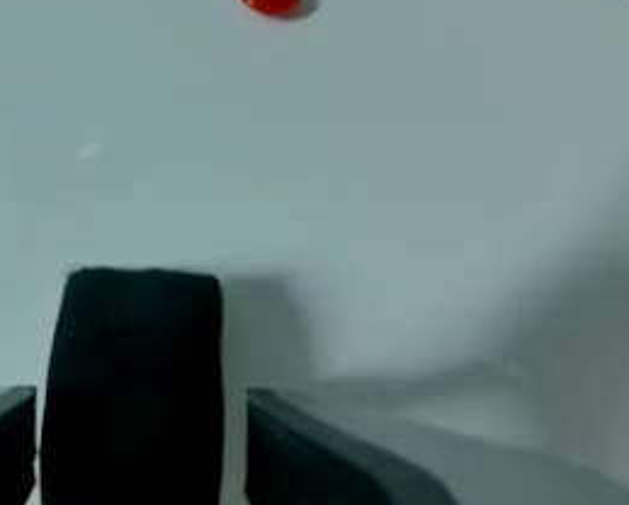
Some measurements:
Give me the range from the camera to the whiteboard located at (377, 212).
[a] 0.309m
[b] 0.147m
[b] 0.147m

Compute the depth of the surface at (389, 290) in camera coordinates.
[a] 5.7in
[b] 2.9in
[a] 5.7in

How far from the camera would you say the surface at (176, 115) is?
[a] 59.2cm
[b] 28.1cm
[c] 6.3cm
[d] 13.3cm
[d] 13.3cm

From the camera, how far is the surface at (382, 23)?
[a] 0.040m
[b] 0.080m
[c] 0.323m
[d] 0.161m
[d] 0.161m

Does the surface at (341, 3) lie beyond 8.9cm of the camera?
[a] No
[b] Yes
[b] Yes

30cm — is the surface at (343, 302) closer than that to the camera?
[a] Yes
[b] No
[a] Yes

